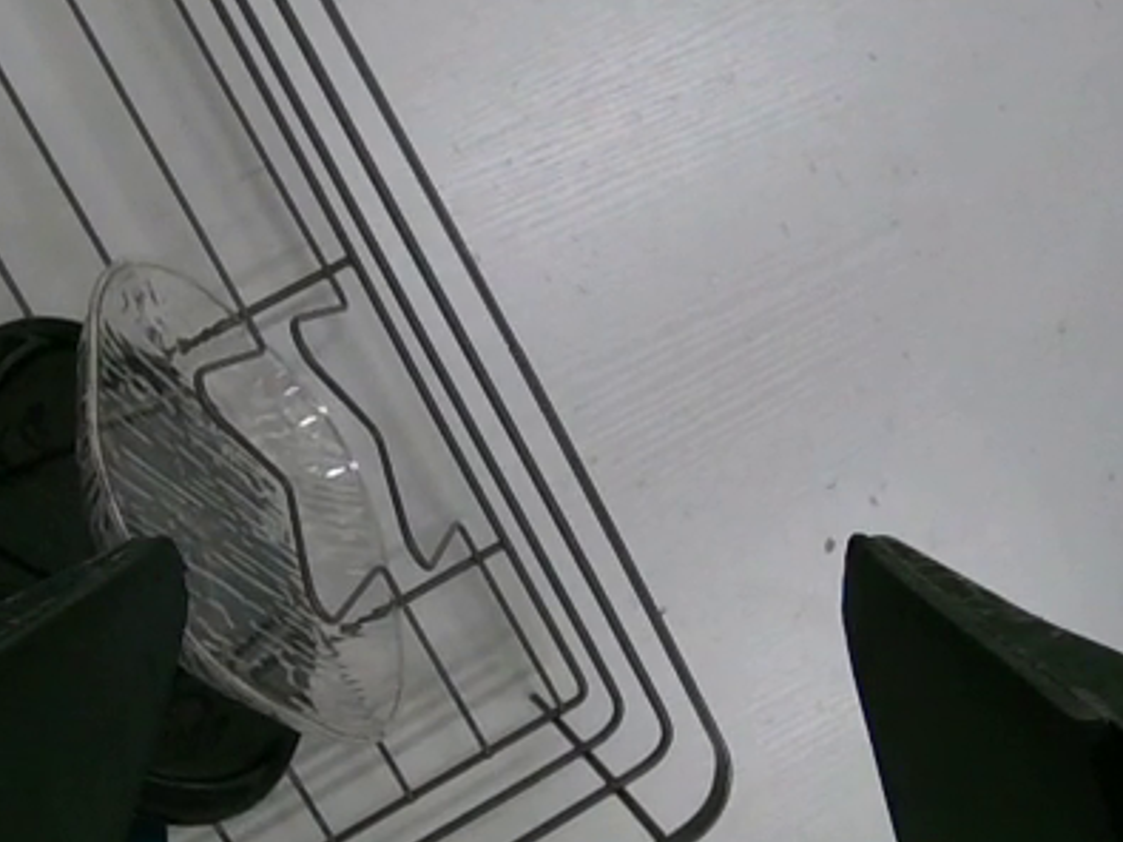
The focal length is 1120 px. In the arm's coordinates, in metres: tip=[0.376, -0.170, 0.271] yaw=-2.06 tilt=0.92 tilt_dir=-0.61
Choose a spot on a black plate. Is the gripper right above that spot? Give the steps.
Black plate: pixel (1, 482)
Spot straight below the gripper: (419, 501)
Gap right in the picture ≈ -0.109 m
Gap up in the picture ≈ 0.010 m
Picture right, in the arm's axes = (cos(yaw), sin(yaw)) = (cos(-2.06), sin(-2.06)) = (-0.470, -0.883)
Picture up, in the arm's axes = (-sin(yaw), cos(yaw)) = (0.883, -0.470)
Move = gap right × picture right + gap up × picture up = -0.109 × (-0.470, -0.883) + 0.010 × (0.883, -0.470) = (0.060, 0.092) m
Goal = tip + move = (0.376, -0.170) + (0.060, 0.092) = (0.436, -0.078) m
Distance to move = √(0.060² + 0.092²) = 0.110 m
Lined up (within 0.02 m)? 0.110 ≥ 0.02, so no
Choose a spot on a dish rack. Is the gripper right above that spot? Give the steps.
Dish rack: pixel (1, 32)
Spot straight below the gripper: (419, 501)
Gap right in the picture ≈ -0.140 m
Gap up in the picture ≈ 0.159 m
Picture right, in the arm's axes = (cos(yaw), sin(yaw)) = (cos(-2.06), sin(-2.06)) = (-0.470, -0.883)
Picture up, in the arm's axes = (-sin(yaw), cos(yaw)) = (0.883, -0.470)
Move = gap right × picture right + gap up × picture up = -0.140 × (-0.470, -0.883) + 0.159 × (0.883, -0.470) = (0.206, 0.049) m
Goal = tip + move = (0.376, -0.170) + (0.206, 0.049) = (0.582, -0.121) m
Distance to move = √(0.206² + 0.049²) = 0.212 m
Lined up (within 0.02 m)? 0.212 ≥ 0.02, so no
